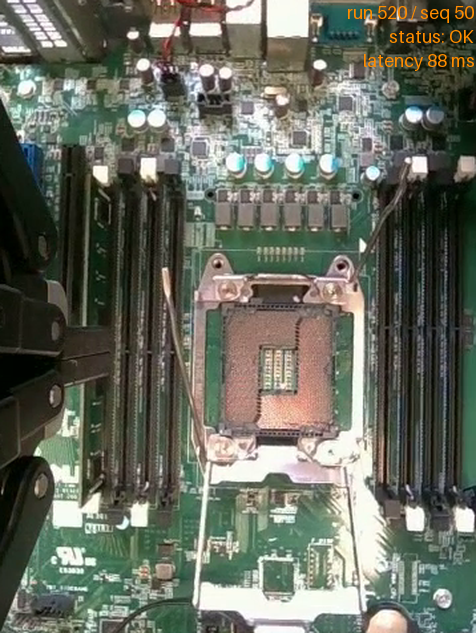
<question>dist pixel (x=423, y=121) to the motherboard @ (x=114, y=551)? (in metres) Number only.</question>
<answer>0.239</answer>
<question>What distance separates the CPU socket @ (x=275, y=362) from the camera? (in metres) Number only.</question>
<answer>0.234</answer>
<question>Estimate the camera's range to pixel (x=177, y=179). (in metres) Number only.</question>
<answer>0.228</answer>
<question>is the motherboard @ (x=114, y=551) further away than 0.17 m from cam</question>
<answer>yes</answer>
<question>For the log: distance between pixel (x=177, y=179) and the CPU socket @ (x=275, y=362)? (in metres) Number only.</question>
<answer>0.092</answer>
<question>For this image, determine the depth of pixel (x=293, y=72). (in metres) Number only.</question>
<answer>0.241</answer>
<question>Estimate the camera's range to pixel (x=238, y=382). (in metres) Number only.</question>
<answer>0.234</answer>
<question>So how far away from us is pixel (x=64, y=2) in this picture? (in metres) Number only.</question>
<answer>0.207</answer>
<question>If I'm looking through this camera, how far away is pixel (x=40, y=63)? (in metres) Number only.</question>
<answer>0.247</answer>
